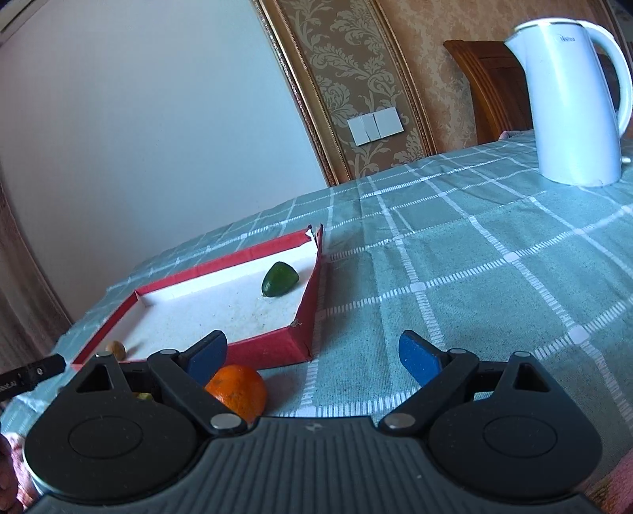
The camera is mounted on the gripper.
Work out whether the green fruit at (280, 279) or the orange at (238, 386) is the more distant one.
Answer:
green fruit
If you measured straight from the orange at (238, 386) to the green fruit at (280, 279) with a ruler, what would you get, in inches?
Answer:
5.8
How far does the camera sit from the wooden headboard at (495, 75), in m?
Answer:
0.782
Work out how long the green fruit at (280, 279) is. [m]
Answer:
0.041
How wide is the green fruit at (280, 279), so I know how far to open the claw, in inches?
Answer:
1.1
